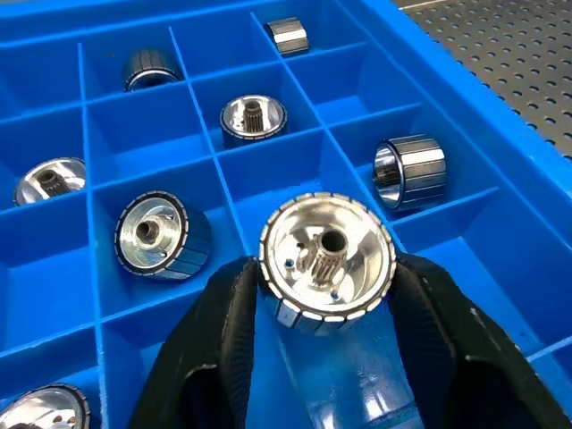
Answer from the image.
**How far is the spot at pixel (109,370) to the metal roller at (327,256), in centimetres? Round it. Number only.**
7

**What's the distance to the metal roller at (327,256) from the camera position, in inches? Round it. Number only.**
4

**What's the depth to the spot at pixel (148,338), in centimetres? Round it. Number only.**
13

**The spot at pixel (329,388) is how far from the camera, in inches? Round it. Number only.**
5

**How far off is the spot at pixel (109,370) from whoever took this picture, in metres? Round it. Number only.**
0.10

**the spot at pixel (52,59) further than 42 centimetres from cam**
Nope.

